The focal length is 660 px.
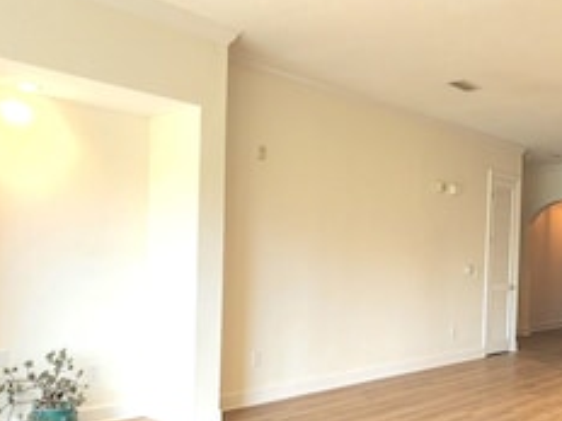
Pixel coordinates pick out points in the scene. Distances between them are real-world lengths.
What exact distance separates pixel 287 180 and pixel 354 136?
1046mm

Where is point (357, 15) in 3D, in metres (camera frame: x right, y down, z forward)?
(0.48, -1.22, 4.37)

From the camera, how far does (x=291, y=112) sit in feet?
19.0

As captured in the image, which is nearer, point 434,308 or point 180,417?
point 180,417

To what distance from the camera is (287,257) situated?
569 centimetres

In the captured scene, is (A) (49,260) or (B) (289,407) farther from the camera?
(B) (289,407)

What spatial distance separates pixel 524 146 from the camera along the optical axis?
893cm

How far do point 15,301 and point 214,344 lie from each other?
137 centimetres

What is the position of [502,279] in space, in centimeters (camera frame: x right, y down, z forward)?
(287, 93, 858)

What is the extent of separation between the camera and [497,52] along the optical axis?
5042 mm

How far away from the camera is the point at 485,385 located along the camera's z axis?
20.9 ft

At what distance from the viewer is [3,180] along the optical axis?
4.18m

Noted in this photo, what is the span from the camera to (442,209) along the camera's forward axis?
24.6 ft

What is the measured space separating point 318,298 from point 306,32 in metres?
2.41

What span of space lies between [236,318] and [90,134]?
1.82 metres

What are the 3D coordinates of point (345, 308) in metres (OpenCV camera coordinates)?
(0.61, 0.96, 6.25)

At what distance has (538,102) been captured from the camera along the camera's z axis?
6550 mm

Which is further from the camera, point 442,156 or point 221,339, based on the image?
point 442,156

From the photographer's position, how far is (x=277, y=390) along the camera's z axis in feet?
18.2

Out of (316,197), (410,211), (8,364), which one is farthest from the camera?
(410,211)

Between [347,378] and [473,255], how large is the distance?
8.79 ft

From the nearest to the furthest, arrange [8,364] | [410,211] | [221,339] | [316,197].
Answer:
[8,364] → [221,339] → [316,197] → [410,211]

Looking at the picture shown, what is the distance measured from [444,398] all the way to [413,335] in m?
1.34
